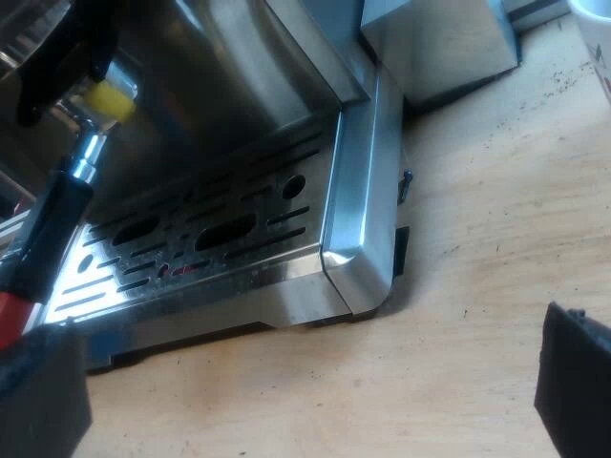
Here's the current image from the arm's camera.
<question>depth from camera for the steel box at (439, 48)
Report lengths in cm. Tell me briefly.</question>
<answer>Close to 38.4 cm.</answer>
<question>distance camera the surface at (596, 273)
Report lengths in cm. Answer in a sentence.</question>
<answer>It's 28.0 cm away.</answer>
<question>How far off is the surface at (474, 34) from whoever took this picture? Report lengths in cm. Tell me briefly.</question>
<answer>Approximately 37.3 cm.</answer>
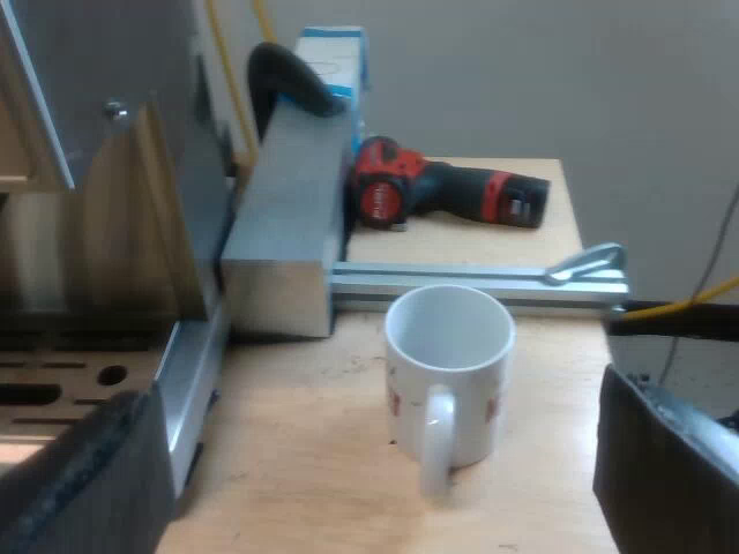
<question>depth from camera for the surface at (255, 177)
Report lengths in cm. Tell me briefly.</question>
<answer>Close to 62.5 cm.</answer>
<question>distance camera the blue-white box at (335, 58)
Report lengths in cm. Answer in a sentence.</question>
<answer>It's 83.2 cm away.</answer>
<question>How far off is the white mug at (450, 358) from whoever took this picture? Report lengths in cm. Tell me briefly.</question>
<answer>Approximately 50.0 cm.</answer>
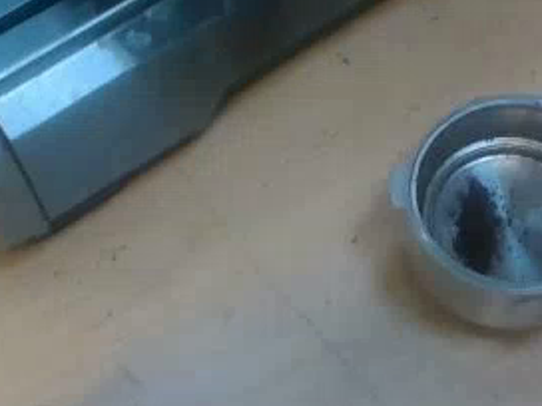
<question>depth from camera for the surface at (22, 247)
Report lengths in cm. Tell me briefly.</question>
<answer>Close to 35.6 cm.</answer>
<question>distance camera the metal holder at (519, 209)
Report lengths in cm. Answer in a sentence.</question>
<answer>It's 34.3 cm away.</answer>
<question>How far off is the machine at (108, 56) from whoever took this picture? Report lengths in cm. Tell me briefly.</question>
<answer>Approximately 32.4 cm.</answer>
